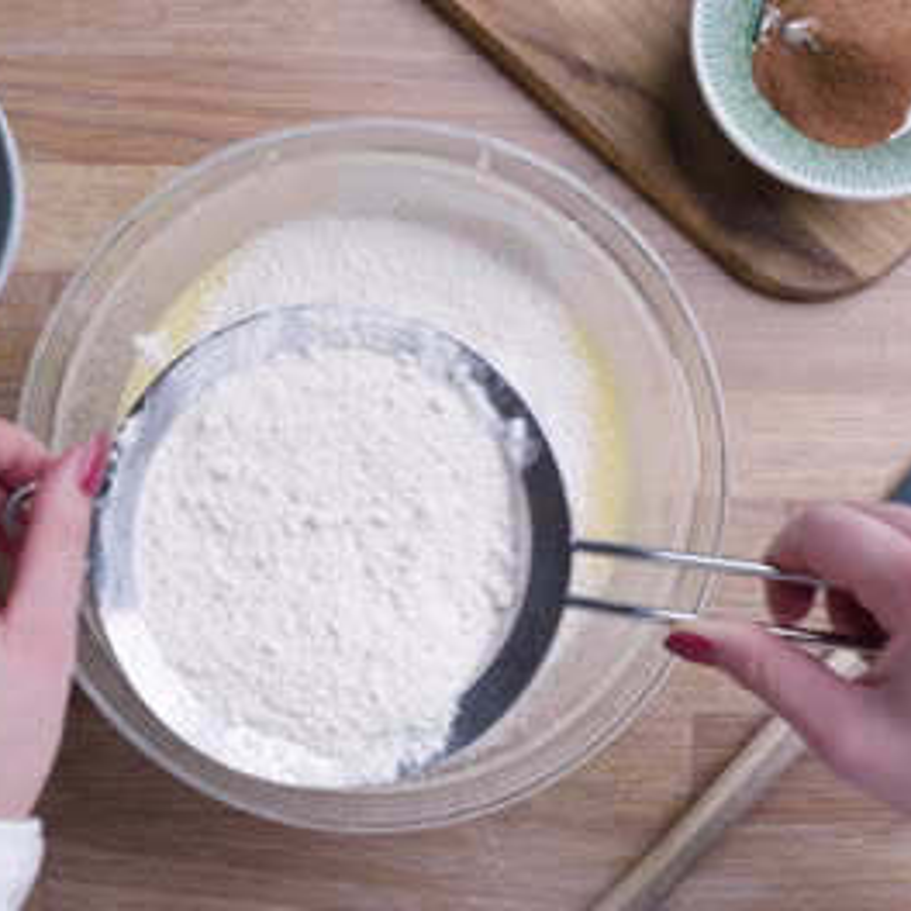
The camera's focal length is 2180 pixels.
What's the z-distance of the point at x=481, y=263 from the camera? Round it.
0.75 meters
What's the z-distance of the bowl rim near x=598, y=208 from the camera? Round it.
0.74 meters
What's the z-distance of the glass mixing bowl near x=629, y=426 from the camera? Round it.
0.76 meters
What's the z-distance of the metal sieve near x=533, y=491 from the camera? Round it.
0.70 meters
What's the z-distance of the point at x=609, y=157 from the camera? Round it.
0.76 meters
What's the z-distance of the point at x=308, y=640 from the camera? Round it.
0.69 meters
What's the distance from my viewpoint to the point at x=205, y=46? Round it.
0.77 meters
